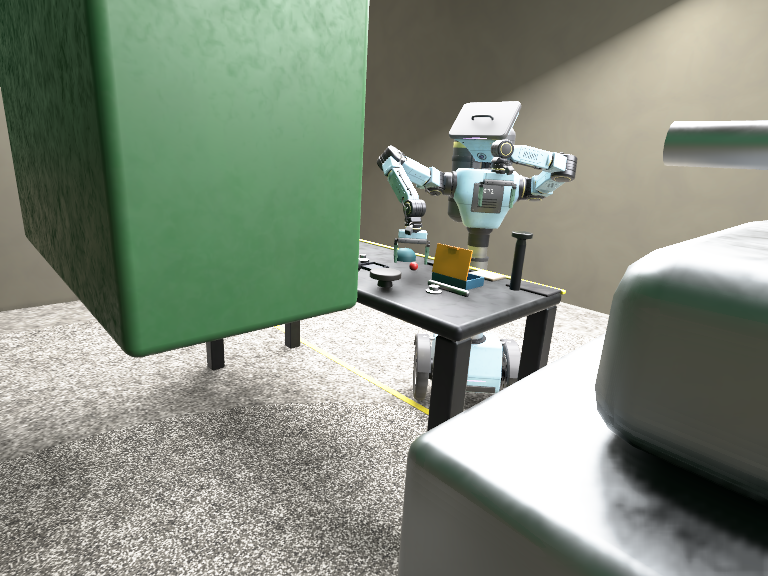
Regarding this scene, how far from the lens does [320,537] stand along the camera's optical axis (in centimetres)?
152.6

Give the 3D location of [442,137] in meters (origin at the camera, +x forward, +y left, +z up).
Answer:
(5.150, -0.674, 1.733)

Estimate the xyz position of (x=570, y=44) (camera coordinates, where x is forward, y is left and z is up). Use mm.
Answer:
(3985, -1662, 2170)

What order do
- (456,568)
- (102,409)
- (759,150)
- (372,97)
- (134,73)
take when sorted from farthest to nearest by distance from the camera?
(372,97), (102,409), (134,73), (759,150), (456,568)

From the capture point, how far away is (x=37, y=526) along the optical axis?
1.50 metres

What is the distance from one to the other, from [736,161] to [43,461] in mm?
2392

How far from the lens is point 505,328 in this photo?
3.60 metres

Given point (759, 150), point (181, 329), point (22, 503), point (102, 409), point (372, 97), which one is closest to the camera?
point (759, 150)

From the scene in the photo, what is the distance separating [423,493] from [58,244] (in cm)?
134.5

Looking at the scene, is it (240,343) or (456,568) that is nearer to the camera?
(456,568)

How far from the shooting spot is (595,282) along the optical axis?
4.14 meters

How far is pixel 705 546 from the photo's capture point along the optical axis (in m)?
0.38

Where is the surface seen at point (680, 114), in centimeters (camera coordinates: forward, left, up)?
(347.5, -230.4, 134.8)

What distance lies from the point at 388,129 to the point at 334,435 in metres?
4.57

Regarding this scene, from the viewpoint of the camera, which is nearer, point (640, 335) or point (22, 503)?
point (640, 335)

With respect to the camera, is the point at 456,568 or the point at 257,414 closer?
the point at 456,568

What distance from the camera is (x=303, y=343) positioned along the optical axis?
3.08m

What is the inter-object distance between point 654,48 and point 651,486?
164.19 inches

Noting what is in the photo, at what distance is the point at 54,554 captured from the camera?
1.41m

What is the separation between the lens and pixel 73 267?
1.19 m

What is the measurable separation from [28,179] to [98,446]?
1116 mm

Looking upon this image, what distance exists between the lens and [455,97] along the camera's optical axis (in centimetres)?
494.1

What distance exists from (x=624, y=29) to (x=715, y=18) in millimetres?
628
